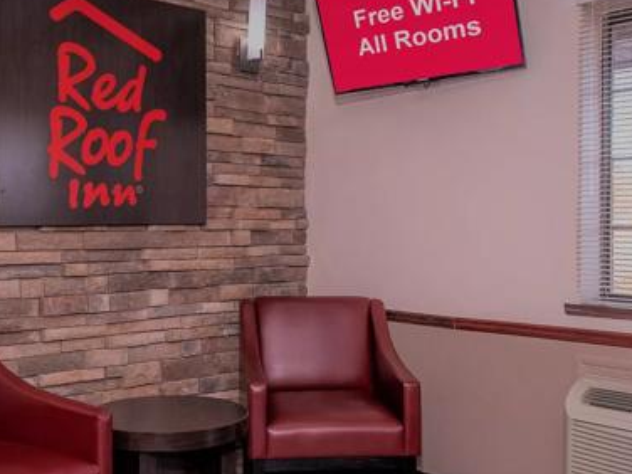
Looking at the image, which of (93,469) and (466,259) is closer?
(93,469)

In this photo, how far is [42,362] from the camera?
12.6 feet

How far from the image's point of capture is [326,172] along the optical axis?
4814 mm

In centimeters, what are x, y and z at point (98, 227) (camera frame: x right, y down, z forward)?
(-97, -3, 403)

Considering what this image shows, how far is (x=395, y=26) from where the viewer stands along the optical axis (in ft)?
13.8

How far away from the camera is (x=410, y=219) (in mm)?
4320

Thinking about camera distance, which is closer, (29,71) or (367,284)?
(29,71)

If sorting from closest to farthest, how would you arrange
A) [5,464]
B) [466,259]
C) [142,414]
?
[5,464], [142,414], [466,259]

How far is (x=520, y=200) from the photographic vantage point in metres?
3.80

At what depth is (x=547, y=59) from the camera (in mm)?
3722

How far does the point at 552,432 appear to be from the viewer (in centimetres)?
366

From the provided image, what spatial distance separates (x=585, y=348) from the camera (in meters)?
3.52

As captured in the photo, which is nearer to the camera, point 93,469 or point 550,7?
point 93,469

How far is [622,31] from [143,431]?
7.98 feet

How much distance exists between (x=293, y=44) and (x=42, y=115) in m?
1.53

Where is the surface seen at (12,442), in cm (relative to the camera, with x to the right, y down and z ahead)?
(-108, 74, 319)

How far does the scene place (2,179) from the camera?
3731 millimetres

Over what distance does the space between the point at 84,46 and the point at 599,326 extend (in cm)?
251

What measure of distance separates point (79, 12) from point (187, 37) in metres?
0.55

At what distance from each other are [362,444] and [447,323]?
829 mm

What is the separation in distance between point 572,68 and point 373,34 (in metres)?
1.08

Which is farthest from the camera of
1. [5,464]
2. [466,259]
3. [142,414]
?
[466,259]

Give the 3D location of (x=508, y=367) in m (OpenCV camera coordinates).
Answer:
(0.86, 0.58, 3.84)
